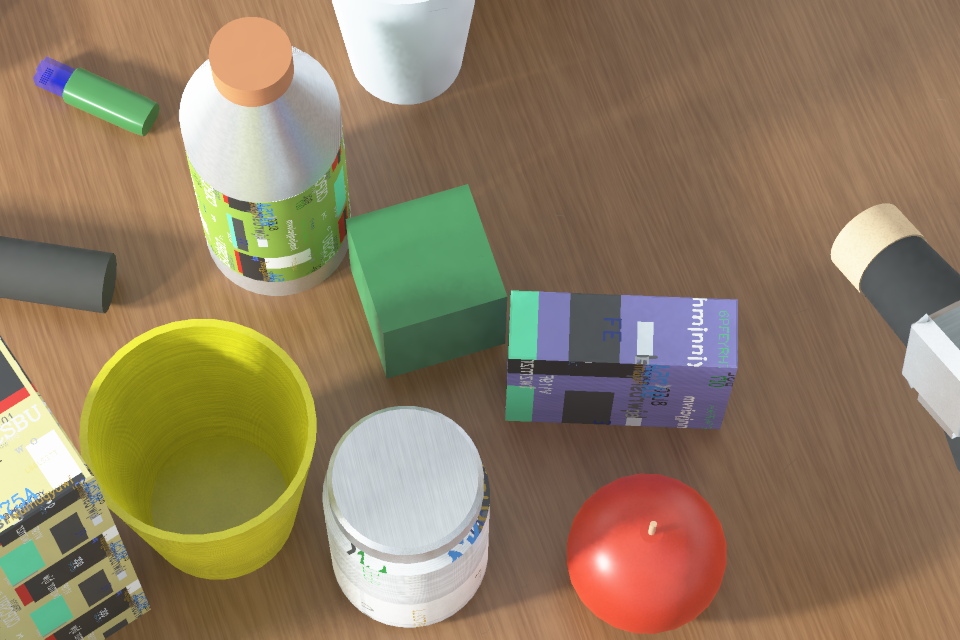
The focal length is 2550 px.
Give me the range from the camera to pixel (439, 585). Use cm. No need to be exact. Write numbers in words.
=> ninety-five centimetres
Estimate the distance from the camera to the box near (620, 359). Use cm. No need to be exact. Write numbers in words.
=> ninety-six centimetres
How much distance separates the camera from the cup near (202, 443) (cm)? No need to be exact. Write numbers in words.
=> one hundred two centimetres
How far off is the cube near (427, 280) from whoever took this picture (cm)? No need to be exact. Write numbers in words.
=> one hundred centimetres
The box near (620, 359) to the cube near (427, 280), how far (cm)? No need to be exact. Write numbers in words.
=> nine centimetres
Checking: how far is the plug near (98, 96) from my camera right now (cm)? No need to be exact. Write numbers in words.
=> one hundred seven centimetres
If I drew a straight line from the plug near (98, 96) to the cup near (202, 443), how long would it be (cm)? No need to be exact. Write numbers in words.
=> sixteen centimetres
